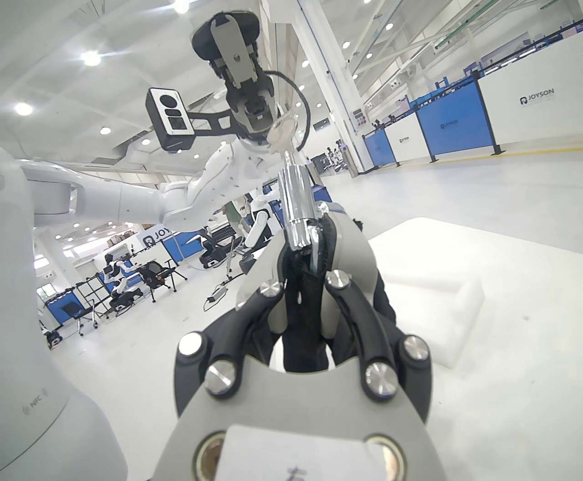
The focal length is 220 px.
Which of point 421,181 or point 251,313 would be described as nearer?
point 251,313

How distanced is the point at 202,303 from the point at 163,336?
2.104 ft

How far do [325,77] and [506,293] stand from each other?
218.25 inches

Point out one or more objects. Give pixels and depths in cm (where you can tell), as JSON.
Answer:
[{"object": "lock", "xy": [294, 201], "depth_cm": 11.6}, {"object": "keyhole", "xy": [288, 163], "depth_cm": 12.7}, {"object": "key", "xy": [279, 130]}]

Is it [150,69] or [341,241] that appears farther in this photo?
[150,69]

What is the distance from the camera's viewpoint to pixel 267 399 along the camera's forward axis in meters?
0.053

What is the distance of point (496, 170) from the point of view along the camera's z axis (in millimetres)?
2554

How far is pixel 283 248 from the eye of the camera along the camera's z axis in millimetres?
106

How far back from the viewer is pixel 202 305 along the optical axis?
10.284 feet

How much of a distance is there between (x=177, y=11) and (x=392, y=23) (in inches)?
189.42

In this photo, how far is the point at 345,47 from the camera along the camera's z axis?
5508mm

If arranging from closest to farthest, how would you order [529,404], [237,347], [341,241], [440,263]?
1. [237,347]
2. [341,241]
3. [529,404]
4. [440,263]

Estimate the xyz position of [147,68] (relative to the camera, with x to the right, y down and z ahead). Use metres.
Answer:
(-2.764, -2.994, 3.698)

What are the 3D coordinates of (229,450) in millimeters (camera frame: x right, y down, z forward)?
(-15, 48, 45)

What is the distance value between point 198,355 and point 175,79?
582.0 centimetres

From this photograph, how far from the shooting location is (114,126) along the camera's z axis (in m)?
4.547

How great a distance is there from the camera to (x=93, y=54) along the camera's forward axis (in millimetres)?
2973

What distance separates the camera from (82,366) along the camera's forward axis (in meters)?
2.814
